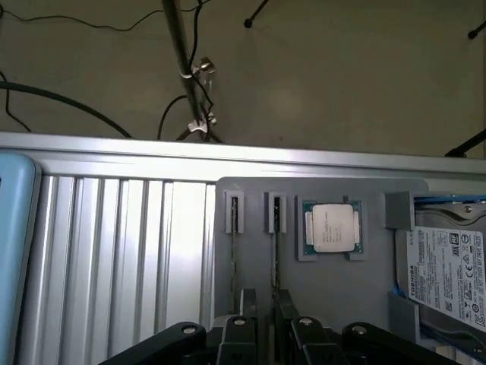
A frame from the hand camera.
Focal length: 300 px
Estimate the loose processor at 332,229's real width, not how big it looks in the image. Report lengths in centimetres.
Roughly 5.0 cm
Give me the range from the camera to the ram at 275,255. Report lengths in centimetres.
Roughly 26.4 cm
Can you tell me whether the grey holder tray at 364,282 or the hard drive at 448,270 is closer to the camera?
The hard drive
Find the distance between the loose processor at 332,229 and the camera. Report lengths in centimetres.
Roughly 26.3 cm
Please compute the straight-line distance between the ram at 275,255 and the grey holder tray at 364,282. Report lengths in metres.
Roughly 0.090 m
